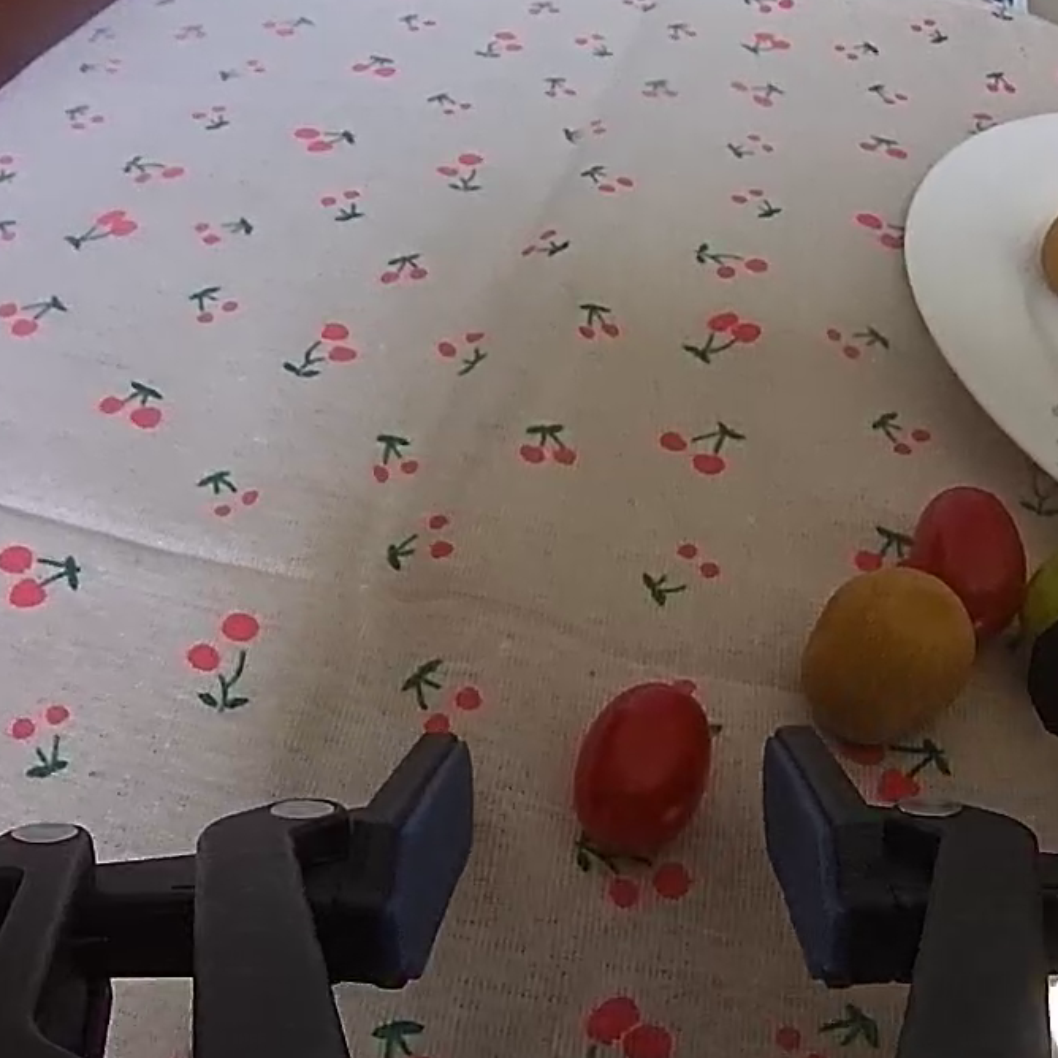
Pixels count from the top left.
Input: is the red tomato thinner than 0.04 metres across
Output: yes
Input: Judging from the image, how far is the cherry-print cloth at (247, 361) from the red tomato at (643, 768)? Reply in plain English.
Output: From the cherry-print cloth to the red tomato it is 0.126 metres.
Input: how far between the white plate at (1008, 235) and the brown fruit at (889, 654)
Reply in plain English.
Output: The real-world distance between the white plate and the brown fruit is approximately 0.147 metres.
